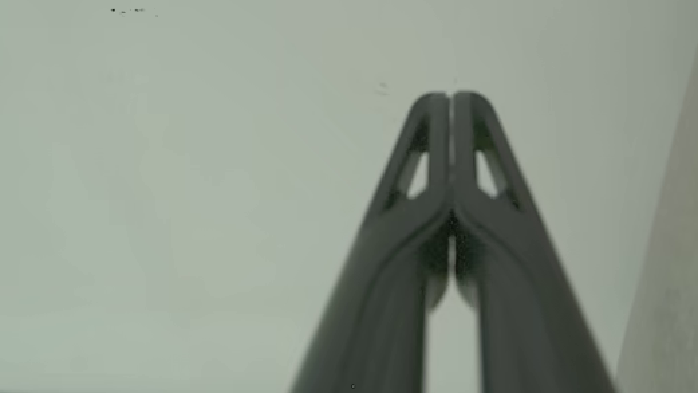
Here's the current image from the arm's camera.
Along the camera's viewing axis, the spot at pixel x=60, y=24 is 65 cm out.
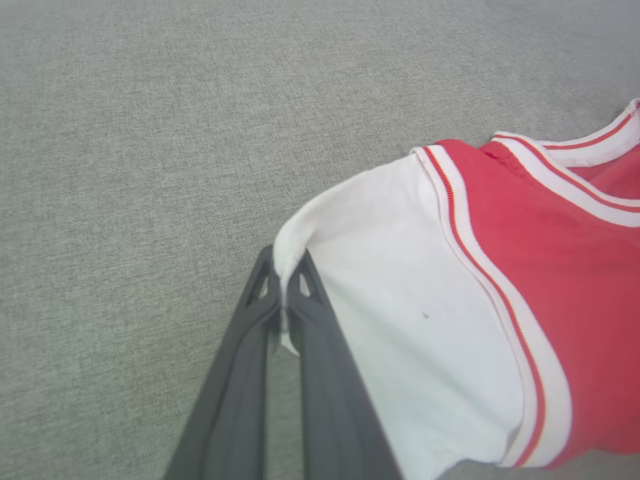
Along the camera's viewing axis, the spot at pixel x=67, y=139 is 16 cm out.
